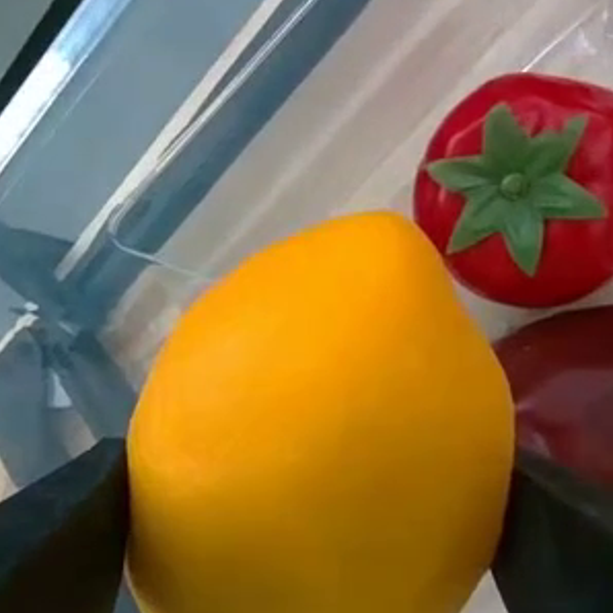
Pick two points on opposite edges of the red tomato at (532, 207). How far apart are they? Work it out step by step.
True size ≈ 6.4 cm
Opposite edges: (520, 305), (550, 77)
Apparent size = √((550 - 520)² + (305 - 77)²) = 230 px
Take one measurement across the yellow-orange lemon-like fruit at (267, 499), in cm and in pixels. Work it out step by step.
True size ≈ 6.0 cm
Opposite edges: (130, 577), (501, 368)
Apparent size = √((501 - 130)² + (577 - 368)²) = 426 px
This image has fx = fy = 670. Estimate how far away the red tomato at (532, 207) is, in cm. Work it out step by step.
Depth = focal length · true size / apparent size = 670 · 6.4 / 230 = 18.6 cm
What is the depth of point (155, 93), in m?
0.17
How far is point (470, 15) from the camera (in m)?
0.25
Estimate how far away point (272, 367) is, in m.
0.08
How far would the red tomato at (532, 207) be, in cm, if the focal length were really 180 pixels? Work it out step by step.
Depth = focal length · true size / apparent size = 180 · 6.4 / 230 = 5.0 cm
